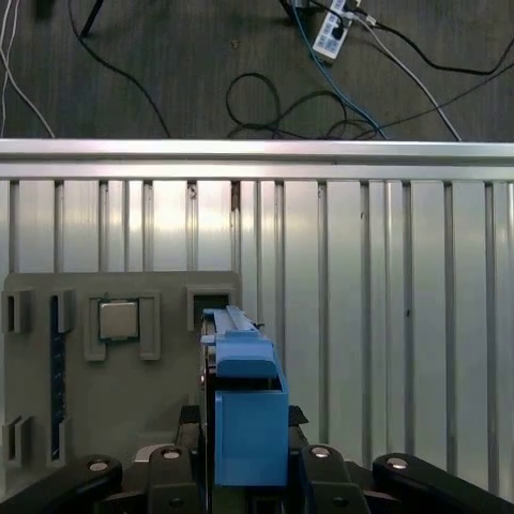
### Tell me if the chip would slide into a 2 in opening without touching the sides.
(A) Yes (B) No
(A)

### Please give distance of the disk at (241, 407) from the chip at (118, 320).
(A) 17 in (B) 10 in (C) 27 in
(B)

### i need the depth for the tray
(A) 14 in (B) 28 in (C) 53 in (D) 101 in
(A)

